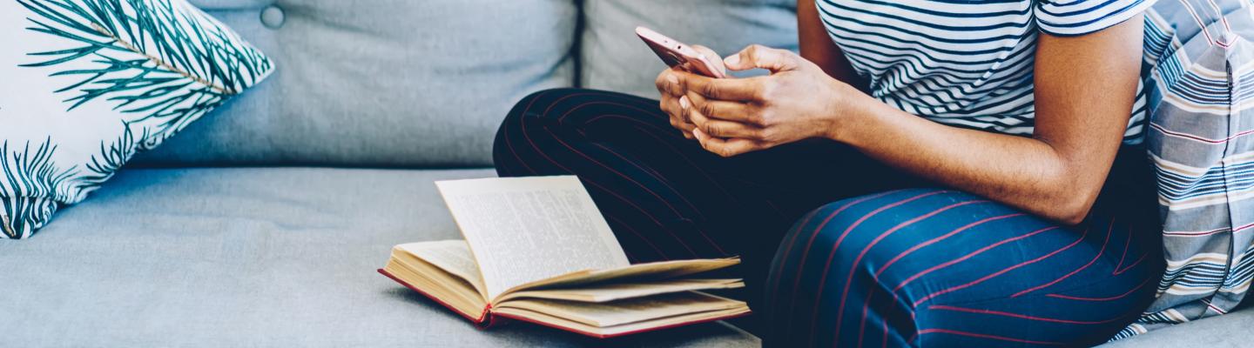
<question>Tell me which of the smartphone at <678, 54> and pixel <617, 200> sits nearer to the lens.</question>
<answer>the smartphone at <678, 54></answer>
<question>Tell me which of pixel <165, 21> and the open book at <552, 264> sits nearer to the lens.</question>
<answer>the open book at <552, 264></answer>
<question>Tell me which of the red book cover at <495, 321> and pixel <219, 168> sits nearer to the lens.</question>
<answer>the red book cover at <495, 321></answer>
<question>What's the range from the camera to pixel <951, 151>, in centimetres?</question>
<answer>around 105.5 cm</answer>
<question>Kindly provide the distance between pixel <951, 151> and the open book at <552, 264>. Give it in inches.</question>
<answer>around 13.8 in</answer>
